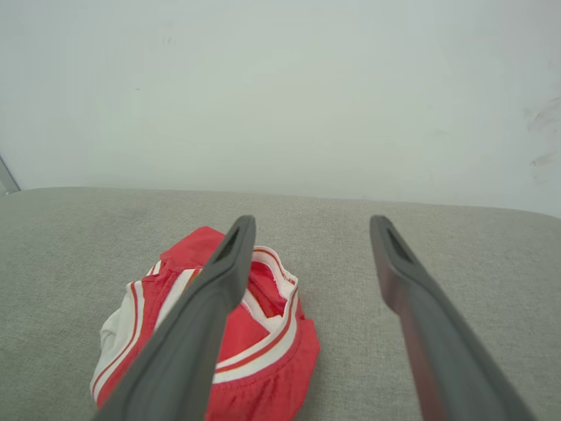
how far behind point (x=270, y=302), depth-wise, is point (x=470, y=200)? 32.3 cm farther.
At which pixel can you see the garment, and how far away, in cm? (x=263, y=352), 18.8 cm
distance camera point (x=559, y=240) It's roughly 35.4 cm from the lens.
